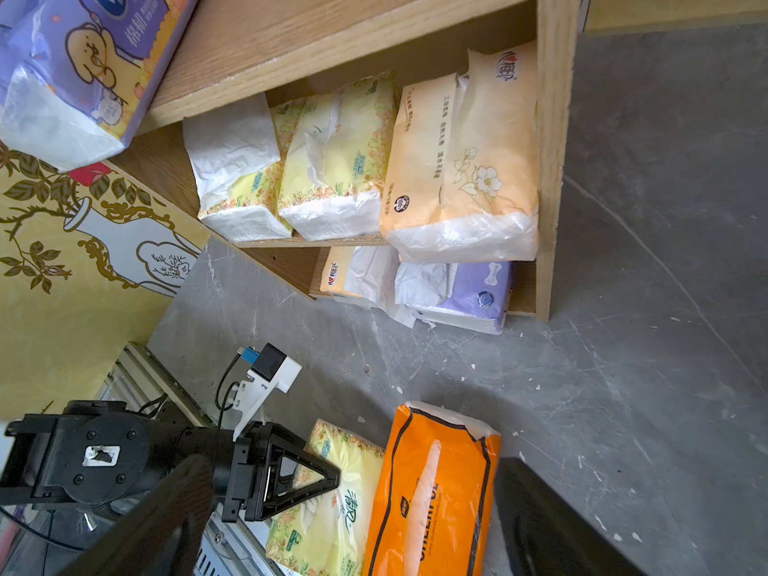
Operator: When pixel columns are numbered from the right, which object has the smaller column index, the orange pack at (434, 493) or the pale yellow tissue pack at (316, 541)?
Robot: The orange pack.
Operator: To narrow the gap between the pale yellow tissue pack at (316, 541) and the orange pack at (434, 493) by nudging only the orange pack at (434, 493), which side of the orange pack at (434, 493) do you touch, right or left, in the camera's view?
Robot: Right.
